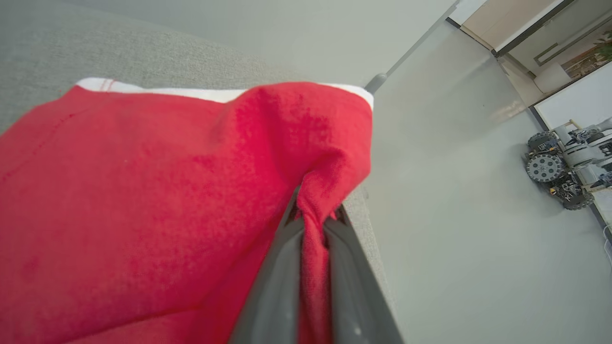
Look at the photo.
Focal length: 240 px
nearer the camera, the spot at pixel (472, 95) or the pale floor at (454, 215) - the pale floor at (454, 215)
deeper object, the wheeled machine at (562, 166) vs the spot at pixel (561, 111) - the spot at pixel (561, 111)
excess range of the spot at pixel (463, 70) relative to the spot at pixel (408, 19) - 5.4 feet
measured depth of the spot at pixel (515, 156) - 6.1 feet
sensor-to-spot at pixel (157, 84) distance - 0.6 feet
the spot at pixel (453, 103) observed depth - 5.7 feet
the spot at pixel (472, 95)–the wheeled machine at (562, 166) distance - 2.8 feet
